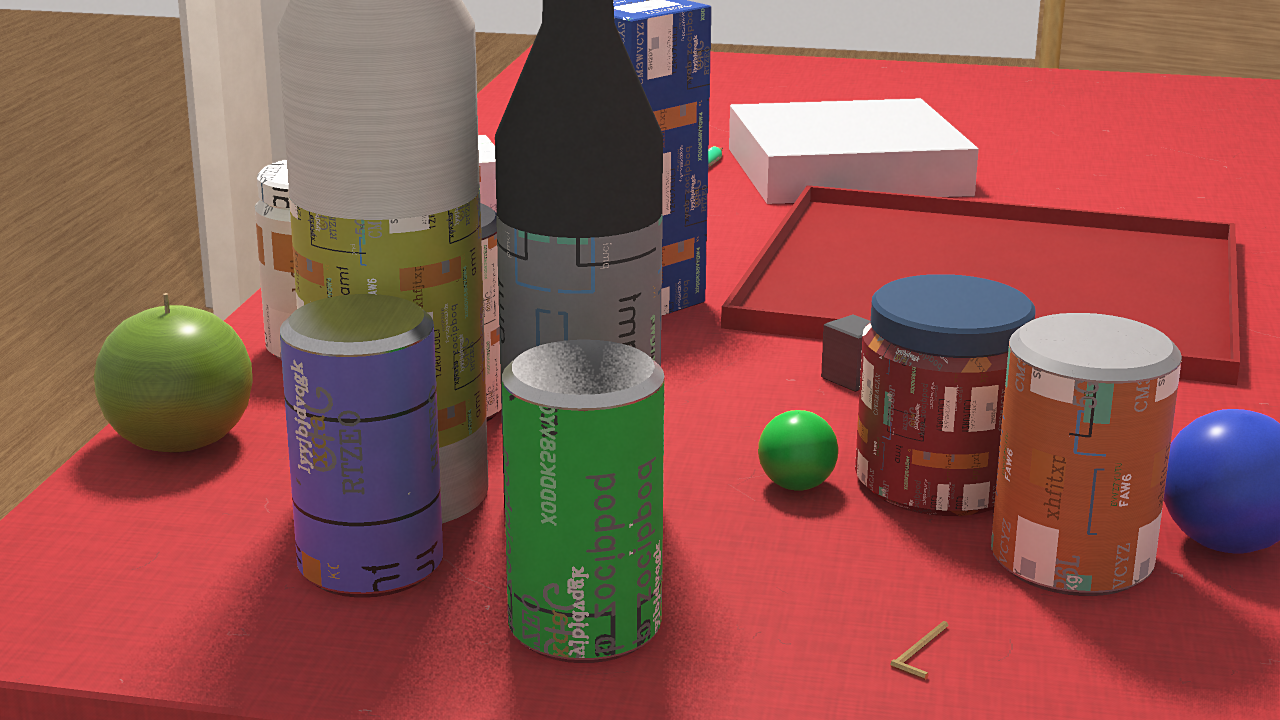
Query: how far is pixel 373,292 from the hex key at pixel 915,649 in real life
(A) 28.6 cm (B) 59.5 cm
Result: (A)
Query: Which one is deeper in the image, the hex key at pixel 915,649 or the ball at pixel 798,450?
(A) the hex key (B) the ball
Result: (B)
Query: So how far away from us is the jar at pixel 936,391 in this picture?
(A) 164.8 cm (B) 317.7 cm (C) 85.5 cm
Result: (C)
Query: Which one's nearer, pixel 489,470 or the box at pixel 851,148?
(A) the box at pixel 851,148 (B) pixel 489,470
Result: (B)
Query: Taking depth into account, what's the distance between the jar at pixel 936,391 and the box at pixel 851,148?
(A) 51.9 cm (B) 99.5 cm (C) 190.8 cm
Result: (A)
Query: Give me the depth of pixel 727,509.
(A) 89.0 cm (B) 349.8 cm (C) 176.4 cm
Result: (A)
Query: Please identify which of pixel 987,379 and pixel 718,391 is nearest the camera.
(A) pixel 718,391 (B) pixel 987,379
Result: (B)
